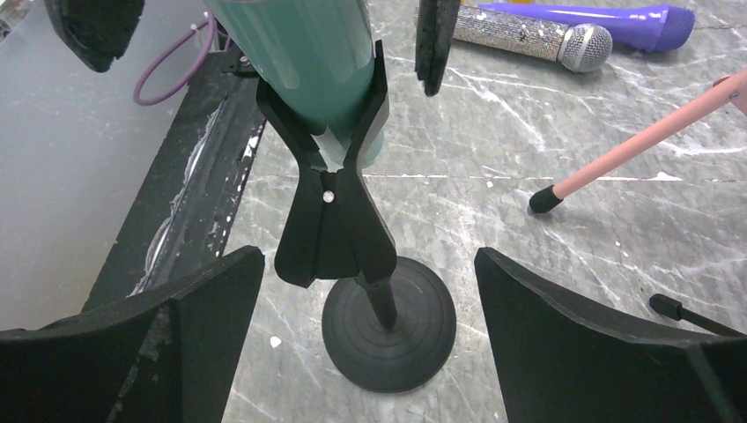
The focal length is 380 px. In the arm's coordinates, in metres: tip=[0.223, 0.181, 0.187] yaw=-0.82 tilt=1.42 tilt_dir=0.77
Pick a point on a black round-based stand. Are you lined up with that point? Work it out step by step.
Black round-based stand: at (388, 360)
Where the gripper would land if lowered straight down: (365, 257)
Error right in the picture ≈ -0.010 m, ignoring height (the point only appears right of the landing spot because of the viewpoint)
Error up in the picture ≈ -0.006 m
Picture right, in the arm's axes = (cos(yaw), sin(yaw)) = (cos(-0.82), sin(-0.82)) = (0.682, -0.731)
Picture up, in the arm's axes = (-sin(yaw), cos(yaw)) = (0.731, 0.682)
Move = error right × picture right + error up × picture up = -0.010 × (0.682, -0.731) + (-0.006) × (0.731, 0.682) = (-0.011, 0.003) m
Goal = tip + move = (0.223, 0.181) + (-0.011, 0.003) = (0.212, 0.184) m
Length of the move = √((-0.011)² + 0.003²) = 0.011 m
Lined up (within 0.02 m)? 0.011 < 0.02, so yes
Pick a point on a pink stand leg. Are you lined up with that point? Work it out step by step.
Pink stand leg: at (551, 193)
Where the gripper would land if lowered straight down: (365, 257)
Error right in the picture ≈ 0.136 m
Error up in the picture ≈ 0.126 m
Picture right, in the arm's axes = (cos(yaw), sin(yaw)) = (cos(-0.82), sin(-0.82)) = (0.682, -0.731)
Picture up, in the arm's axes = (-sin(yaw), cos(yaw)) = (0.731, 0.682)
Move = error right × picture right + error up × picture up = 0.136 × (0.682, -0.731) + 0.126 × (0.731, 0.682) = (0.185, -0.013) m
Goal = tip + move = (0.223, 0.181) + (0.185, -0.013) = (0.408, 0.168) m
Length of the move = √(0.185² + (-0.013)²) = 0.185 m
Lined up (within 0.02 m)? 0.185 ≥ 0.02, so no
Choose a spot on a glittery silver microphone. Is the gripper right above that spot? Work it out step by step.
Glittery silver microphone: at (577, 46)
Where the gripper would land if lowered straight down: (365, 257)
Error right in the picture ≈ 0.200 m
Error up in the picture ≈ 0.300 m
Picture right, in the arm's axes = (cos(yaw), sin(yaw)) = (cos(-0.82), sin(-0.82)) = (0.682, -0.731)
Picture up, in the arm's axes = (-sin(yaw), cos(yaw)) = (0.731, 0.682)
Move = error right × picture right + error up × picture up = 0.200 × (0.682, -0.731) + 0.300 × (0.731, 0.682) = (0.356, 0.058) m
Goal = tip + move = (0.223, 0.181) + (0.356, 0.058) = (0.579, 0.239) m
Length of the move = √(0.356² + 0.058²) = 0.361 m
Lined up (within 0.02 m)? 0.361 ≥ 0.02, so no
